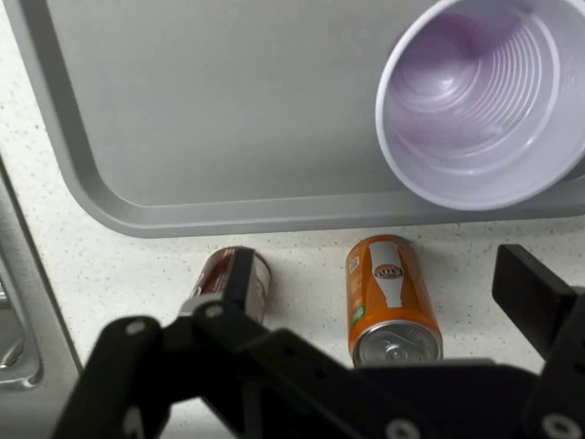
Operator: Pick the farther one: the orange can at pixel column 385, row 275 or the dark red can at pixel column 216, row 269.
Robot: dark red can
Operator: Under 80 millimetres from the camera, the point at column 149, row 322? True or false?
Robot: false
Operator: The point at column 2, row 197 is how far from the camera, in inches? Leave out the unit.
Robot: 14.1
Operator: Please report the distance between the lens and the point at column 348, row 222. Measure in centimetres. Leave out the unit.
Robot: 32.6
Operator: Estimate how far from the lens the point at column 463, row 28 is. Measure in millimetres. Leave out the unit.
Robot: 258
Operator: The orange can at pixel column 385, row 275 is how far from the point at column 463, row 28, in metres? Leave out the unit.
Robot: 0.157
